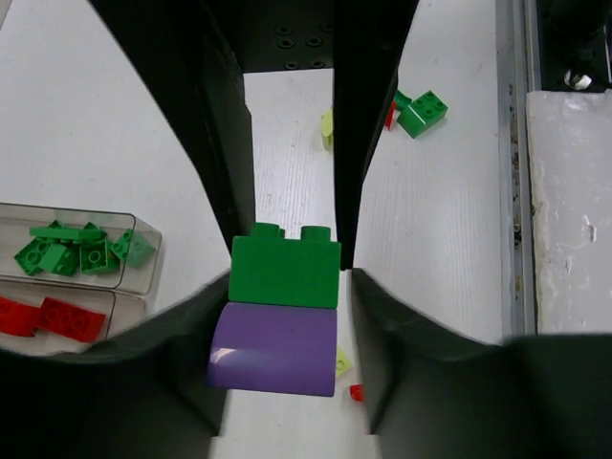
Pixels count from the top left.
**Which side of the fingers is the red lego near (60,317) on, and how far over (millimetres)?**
From here, 257 millimetres left.

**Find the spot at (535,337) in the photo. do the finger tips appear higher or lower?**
In the photo, the finger tips appear higher than the spot at (535,337).

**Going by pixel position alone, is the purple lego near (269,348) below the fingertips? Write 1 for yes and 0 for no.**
1.

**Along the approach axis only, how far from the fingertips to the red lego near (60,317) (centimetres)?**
9.8 centimetres from the fingertips.

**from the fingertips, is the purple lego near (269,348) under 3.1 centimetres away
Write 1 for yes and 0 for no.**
0

